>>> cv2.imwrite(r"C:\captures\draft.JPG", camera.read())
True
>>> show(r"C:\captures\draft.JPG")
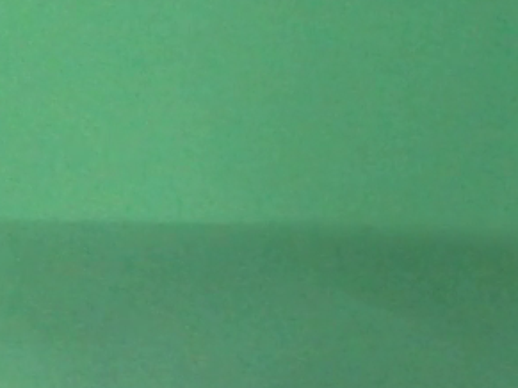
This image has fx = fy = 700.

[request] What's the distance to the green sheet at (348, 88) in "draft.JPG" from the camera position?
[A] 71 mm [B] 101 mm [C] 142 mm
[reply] B
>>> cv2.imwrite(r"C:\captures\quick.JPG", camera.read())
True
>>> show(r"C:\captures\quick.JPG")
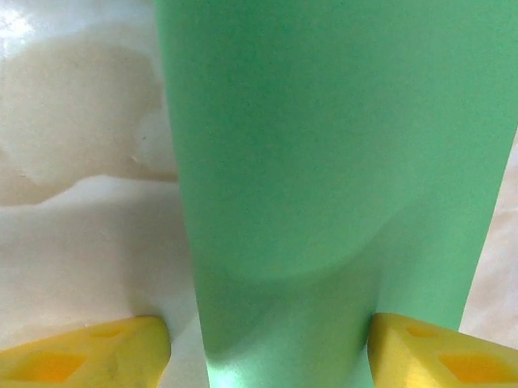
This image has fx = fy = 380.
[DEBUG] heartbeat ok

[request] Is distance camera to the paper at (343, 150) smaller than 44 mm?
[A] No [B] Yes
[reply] A
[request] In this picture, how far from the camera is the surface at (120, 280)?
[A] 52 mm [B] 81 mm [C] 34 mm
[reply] B
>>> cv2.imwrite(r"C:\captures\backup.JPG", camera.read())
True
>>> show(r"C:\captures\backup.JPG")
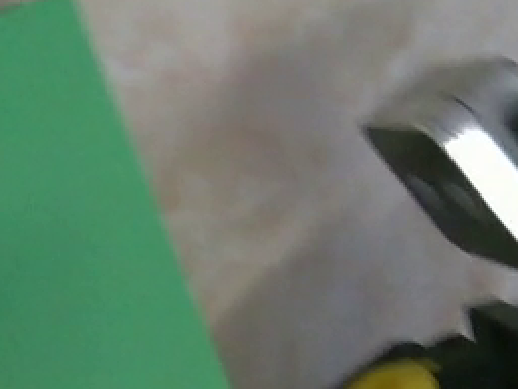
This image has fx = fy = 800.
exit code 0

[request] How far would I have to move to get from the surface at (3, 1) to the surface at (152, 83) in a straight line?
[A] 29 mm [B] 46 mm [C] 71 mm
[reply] B
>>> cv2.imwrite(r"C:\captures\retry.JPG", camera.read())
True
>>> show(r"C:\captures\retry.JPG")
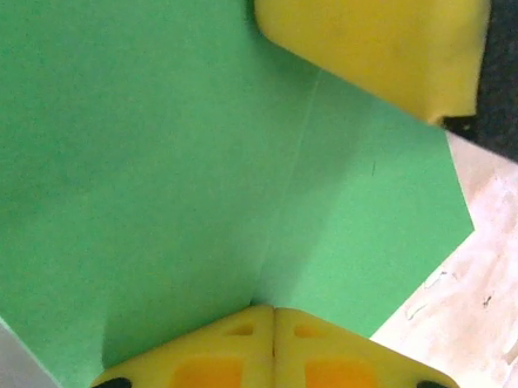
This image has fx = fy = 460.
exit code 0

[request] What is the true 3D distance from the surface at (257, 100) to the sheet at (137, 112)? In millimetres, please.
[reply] 21 mm
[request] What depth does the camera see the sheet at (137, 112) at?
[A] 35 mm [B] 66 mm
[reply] B
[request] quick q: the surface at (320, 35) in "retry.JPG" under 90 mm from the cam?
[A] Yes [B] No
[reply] A
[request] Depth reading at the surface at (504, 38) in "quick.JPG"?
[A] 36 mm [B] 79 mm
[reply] B
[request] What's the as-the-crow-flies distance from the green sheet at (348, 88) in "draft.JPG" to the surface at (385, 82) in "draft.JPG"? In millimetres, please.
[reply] 5 mm
